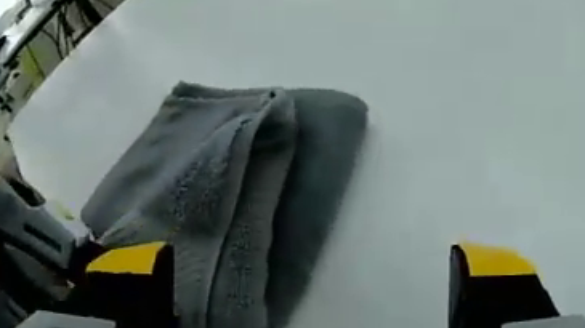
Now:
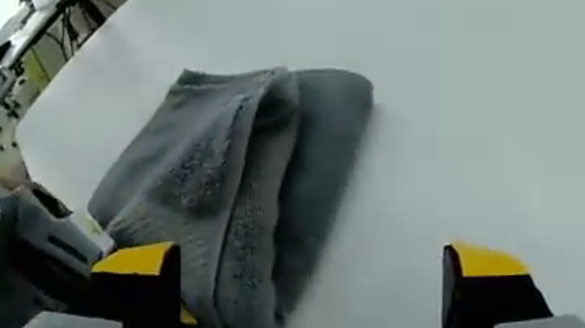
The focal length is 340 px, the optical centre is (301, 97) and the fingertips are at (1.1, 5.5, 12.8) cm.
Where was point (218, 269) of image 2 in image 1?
[212, 288]
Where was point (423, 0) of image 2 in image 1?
[421, 19]
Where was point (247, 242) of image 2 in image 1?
[242, 263]
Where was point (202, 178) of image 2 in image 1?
[199, 197]
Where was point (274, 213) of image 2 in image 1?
[269, 235]
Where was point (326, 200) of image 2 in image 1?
[320, 220]
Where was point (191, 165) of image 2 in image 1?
[187, 183]
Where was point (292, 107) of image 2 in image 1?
[290, 129]
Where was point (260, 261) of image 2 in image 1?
[254, 282]
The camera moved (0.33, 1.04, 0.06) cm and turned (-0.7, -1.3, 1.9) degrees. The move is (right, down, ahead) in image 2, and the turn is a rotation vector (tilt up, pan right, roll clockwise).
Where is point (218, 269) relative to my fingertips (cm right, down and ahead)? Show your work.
Same point in image 1: (212, 288)
Lens distortion: too large to triangulate
Estimated depth ≈ 15.4 cm
Right of the camera ≈ -4.2 cm
Down from the camera ≈ 8.9 cm
Offset = (right, down, depth) - fingertips = (-4.2, 8.9, 15.4) - (1.1, 5.5, 12.8) = (-5.3, 3.4, 2.6) cm
If I closed now, would that point be between the fingertips? no
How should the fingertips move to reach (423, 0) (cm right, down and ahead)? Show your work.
Same point in image 1: (421, 19)
Lens distortion: too large to triangulate
Estimated depth ≈ 30.9 cm
Right of the camera ≈ 12.0 cm
Down from the camera ≈ -9.5 cm
Offset = (right, down, depth) - fingertips = (12.0, -9.5, 30.9) - (1.1, 5.5, 12.8) = (10.9, -15.0, 18.1) cm
If I closed now, would that point be between the fingertips? no
